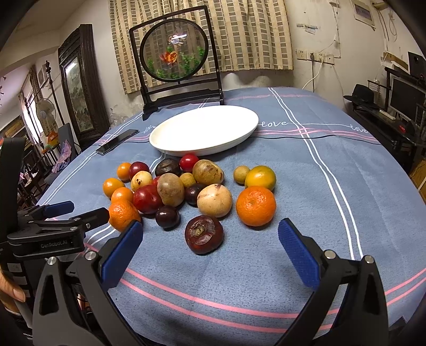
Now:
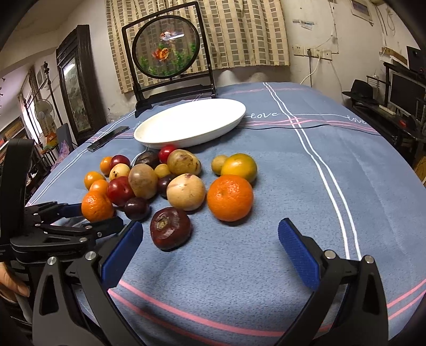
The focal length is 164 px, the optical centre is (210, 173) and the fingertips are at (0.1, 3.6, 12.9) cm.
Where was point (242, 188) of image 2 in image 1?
[268, 198]
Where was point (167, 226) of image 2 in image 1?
[203, 233]
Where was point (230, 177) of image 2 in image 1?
[257, 188]
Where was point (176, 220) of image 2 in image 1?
[212, 227]
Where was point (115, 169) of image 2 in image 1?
[138, 176]
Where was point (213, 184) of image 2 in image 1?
[242, 194]
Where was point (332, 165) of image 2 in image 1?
[338, 175]
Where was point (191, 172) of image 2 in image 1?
[218, 182]
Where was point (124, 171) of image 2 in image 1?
[147, 179]
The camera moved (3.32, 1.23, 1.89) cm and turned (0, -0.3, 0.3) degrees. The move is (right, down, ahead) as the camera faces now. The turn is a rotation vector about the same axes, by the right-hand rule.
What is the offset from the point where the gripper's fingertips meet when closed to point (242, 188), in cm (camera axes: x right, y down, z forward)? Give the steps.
Same point in image 1: (268, 198)
Lens distortion: too large to triangulate
Depth by eye ≈ 13.9 cm
Right of the camera = (x - centre x) · depth / focal length = (242 - 210) · 13.9 / 164 = 2.7 cm
Down from the camera = (y - centre y) · depth / focal length = (188 - 173) · 13.9 / 164 = 1.3 cm
Offset = (right, down, depth) - fingertips = (2.7, 1.3, 13.9) - (0.1, 3.6, 12.9) = (2.6, -2.3, 1.0) cm
Between the fingers? no
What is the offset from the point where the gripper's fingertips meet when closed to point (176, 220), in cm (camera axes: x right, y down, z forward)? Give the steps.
Same point in image 1: (212, 227)
Lens distortion: small
Without the rotation = (212, 227) rotated by (0, 0.3, -0.3) degrees = (213, 227)
Disparity in x = 213 - 176 = 37 px
Pixels from centre = 213 - 210 = 3 px
Depth = (focal length · move right - pixels from centre · move ahead) / disparity = (164 · 3.32 - 3 · 1.89) / 37 = (544.48 - 5.67) / 37 = 538.81 / 37 = 14.6 cm
Right of the camera ≈ -3.2 cm
Down from the camera ≈ 4.3 cm
Offset = (right, down, depth) - fingertips = (-3.2, 4.3, 14.6) - (0.1, 3.6, 12.9) = (-3.3, 0.7, 1.7) cm
Between the fingers? maybe
